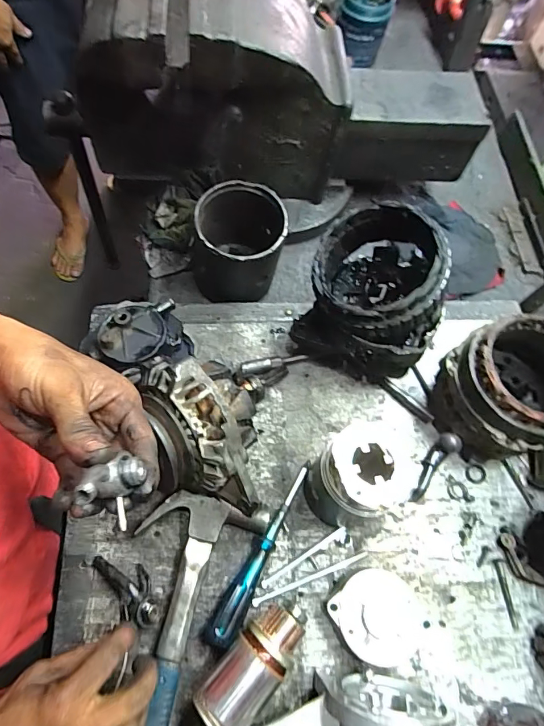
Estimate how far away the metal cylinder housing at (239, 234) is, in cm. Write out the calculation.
Edges: (239, 180), (239, 302)
True size across the line of sight ≈ 15.4 cm
Apparent size = 302 − 180 = 122 px
Focal length ≈ 430 px
Depth = focal length × true size ÷ apparent size = 430 × 15.4 ÷ 122 = 54.3 cm
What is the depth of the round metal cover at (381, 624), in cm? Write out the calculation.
Edges: (343, 581), (415, 653)
True size across the line of sight ≈ 9.7 cm
Apparent size = √((415 − 343)² + (653 − 581)²) = 102 px
Depth = focal length × true size ÷ apparent size = 430 × 9.7 ÷ 102 = 40.9 cm
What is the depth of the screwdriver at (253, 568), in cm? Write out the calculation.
Edges: (309, 463), (208, 646)
True size across the line of sight ≈ 21.1 cm
Apparent size = √((309 − 208)² + (646 − 463)²) = 209 px
Depth = focal length × true size ÷ apparent size = 430 × 21.1 ÷ 209 = 43.4 cm
